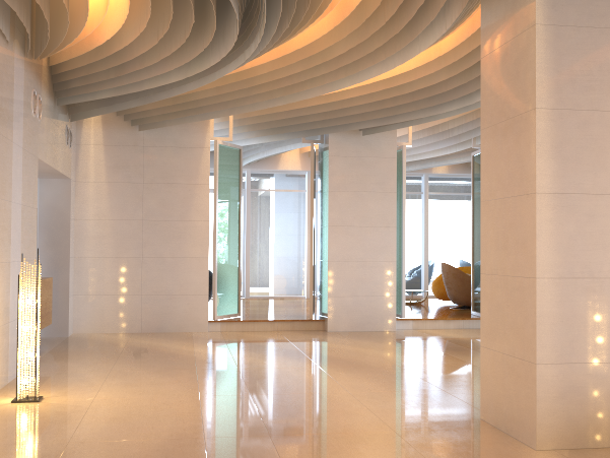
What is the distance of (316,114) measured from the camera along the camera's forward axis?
1548 centimetres

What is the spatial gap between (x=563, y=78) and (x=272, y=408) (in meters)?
3.92

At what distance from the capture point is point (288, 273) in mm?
23640

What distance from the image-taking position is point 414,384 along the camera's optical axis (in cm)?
972

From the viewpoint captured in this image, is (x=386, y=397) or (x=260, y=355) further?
(x=260, y=355)

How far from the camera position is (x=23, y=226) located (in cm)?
1072

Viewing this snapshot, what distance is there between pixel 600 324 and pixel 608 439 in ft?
2.78

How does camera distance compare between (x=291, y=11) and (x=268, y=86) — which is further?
(x=268, y=86)

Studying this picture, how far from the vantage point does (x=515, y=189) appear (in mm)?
6935

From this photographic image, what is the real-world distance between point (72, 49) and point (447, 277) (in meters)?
10.1

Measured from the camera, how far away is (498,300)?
7276 millimetres

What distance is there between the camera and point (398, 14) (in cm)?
909

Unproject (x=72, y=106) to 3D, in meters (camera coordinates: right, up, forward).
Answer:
(-3.63, 1.93, 14.34)

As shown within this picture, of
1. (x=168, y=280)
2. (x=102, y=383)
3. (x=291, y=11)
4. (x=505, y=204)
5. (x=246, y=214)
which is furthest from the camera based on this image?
(x=246, y=214)

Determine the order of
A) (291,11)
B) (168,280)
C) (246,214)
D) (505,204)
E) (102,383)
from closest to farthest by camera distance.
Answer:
(505,204) → (291,11) → (102,383) → (168,280) → (246,214)

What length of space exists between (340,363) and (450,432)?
14.7 feet

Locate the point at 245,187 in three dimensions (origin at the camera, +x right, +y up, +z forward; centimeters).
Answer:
(-155, 108, 2353)

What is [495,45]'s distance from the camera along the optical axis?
7.40 m

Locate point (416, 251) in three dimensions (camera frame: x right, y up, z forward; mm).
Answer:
(3009, -601, 24102)

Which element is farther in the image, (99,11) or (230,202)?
(230,202)

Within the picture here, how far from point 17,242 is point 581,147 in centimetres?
653

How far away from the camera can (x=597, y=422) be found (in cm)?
654

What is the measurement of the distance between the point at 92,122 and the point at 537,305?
1099cm
